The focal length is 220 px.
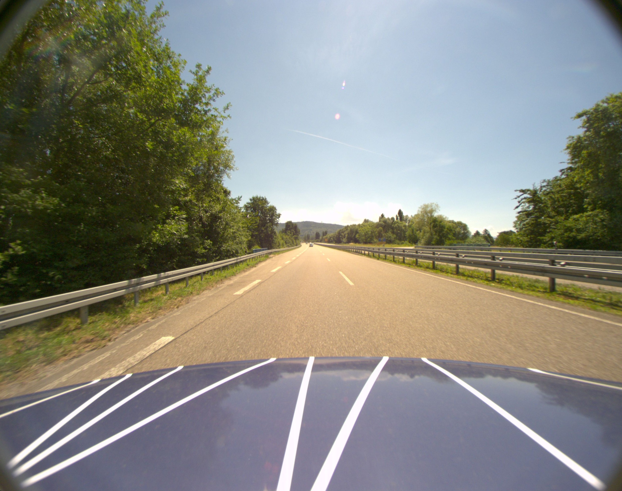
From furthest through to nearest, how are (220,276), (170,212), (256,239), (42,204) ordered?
(256,239) → (220,276) → (170,212) → (42,204)

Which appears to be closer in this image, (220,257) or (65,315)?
(65,315)

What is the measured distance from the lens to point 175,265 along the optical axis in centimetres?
962

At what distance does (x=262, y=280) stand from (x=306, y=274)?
2.60m

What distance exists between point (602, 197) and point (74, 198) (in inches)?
1183

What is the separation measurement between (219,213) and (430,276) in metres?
12.0

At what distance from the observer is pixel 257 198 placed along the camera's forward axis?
4478 centimetres

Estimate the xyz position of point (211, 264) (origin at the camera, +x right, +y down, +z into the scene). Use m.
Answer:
(-5.61, 0.91, 12.17)

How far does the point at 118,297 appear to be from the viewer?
4858mm

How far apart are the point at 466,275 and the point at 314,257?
56.5 ft

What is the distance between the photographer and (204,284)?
8.90m

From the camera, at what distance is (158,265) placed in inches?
360

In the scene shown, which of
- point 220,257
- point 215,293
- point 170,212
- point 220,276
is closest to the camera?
point 170,212

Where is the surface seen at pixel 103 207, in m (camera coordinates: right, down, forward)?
(-6.35, -1.22, 6.63)

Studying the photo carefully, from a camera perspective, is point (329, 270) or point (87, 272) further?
point (329, 270)

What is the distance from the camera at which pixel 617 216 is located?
1547cm

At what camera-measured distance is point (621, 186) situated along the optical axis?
15.4 metres

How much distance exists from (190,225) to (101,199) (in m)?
5.87

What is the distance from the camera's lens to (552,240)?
20154 millimetres

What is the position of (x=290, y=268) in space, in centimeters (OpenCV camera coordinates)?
(-147, 142, 1513)

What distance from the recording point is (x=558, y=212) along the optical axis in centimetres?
2352

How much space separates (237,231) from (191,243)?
5444mm

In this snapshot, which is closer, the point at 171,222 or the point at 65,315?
the point at 65,315
